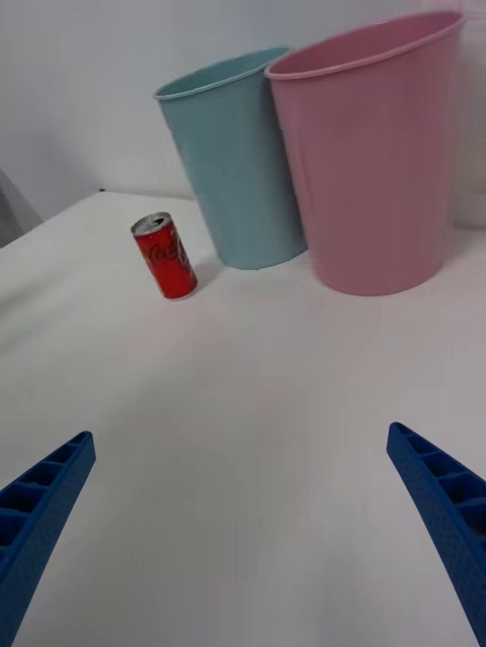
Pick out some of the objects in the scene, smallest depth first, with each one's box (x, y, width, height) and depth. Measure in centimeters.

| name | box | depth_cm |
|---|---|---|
| pink trash bin | [265, 11, 199, 284] | 31.1 |
| teal trash bin | [155, 48, 152, 221] | 40.5 |
| red soda can | [131, 212, 66, 87] | 46.7 |

